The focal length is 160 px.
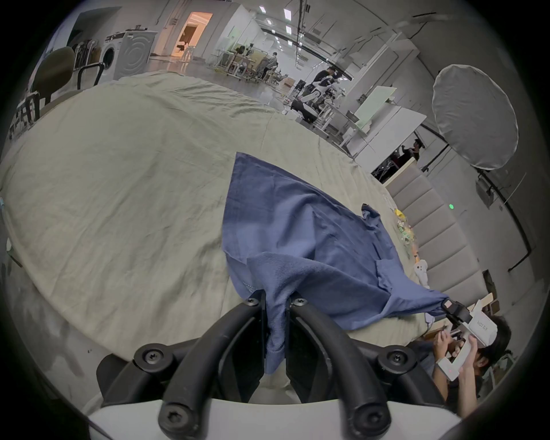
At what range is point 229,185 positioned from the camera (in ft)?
0.945

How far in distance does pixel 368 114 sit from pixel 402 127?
121.2cm

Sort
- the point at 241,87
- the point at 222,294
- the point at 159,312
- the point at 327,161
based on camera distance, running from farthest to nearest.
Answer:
the point at 241,87, the point at 327,161, the point at 222,294, the point at 159,312

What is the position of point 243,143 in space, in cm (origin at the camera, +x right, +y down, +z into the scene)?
(-8.4, -20.6, 40.1)

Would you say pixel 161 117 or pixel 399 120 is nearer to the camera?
pixel 161 117

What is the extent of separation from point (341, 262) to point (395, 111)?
155.93 inches

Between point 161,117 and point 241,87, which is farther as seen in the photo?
point 241,87

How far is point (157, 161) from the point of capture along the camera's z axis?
0.233m

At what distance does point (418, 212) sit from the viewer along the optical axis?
0.825 m

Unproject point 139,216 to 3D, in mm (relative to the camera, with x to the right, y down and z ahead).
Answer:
(-188, -6, 174)

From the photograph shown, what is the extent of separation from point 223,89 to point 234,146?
64.0 cm

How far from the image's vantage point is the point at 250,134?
1.496ft

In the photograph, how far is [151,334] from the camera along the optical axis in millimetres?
113

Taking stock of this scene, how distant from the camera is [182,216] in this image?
21.1 centimetres

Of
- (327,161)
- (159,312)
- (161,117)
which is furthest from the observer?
(327,161)

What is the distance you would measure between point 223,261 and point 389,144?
329.2 cm

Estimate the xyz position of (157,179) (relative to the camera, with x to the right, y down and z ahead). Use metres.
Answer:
(-0.192, -0.068, 0.218)

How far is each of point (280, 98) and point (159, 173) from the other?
5.180 metres

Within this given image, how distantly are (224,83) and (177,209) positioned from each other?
4.160 metres

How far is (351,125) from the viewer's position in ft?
11.564

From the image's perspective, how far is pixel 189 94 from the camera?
458 millimetres

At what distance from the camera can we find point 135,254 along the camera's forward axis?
14.9 centimetres
